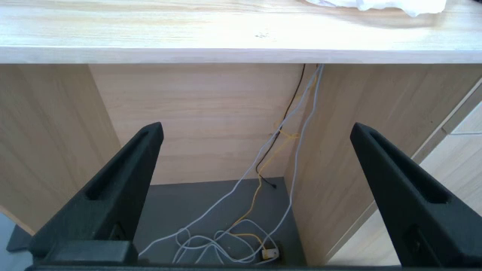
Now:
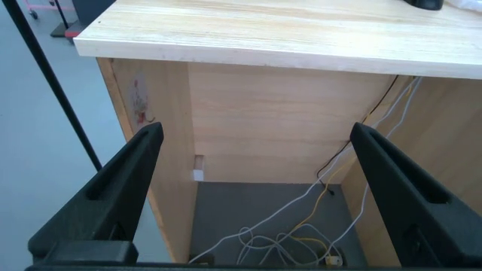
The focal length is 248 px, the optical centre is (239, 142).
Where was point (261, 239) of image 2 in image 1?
[198, 239]
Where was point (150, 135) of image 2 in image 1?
on the gripper
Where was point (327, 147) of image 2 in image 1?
[258, 141]
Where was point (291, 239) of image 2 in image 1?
[228, 235]
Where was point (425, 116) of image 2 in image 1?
[330, 103]
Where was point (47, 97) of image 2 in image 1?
out of view
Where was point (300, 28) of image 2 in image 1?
[60, 20]
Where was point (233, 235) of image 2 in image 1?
[170, 236]
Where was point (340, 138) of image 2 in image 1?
[269, 131]
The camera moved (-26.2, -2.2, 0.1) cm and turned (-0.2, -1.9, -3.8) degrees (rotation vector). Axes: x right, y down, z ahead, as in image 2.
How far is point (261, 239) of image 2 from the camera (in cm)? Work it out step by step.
In image 1: (198, 239)
Lens distortion: small
With the camera's turn undone = (198, 239) rotated by (0.2, 1.9, 3.8) degrees = (200, 235)
Disparity in x = 200 - 261 = -61 px
Pixels from centre = 200 - 239 = -39 px
Depth = (focal length × move right - pixels from centre × move ahead) / disparity = (248 × (-26.2) - (-39) × 0.1) / (-61) = (-6497.6 - (-3.9)) / (-61) = -6493.7 / (-61) = 106.5 cm
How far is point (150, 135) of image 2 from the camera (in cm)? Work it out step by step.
In image 1: it moves with the camera, so can't triangulate
Depth ≈ 11.9 cm
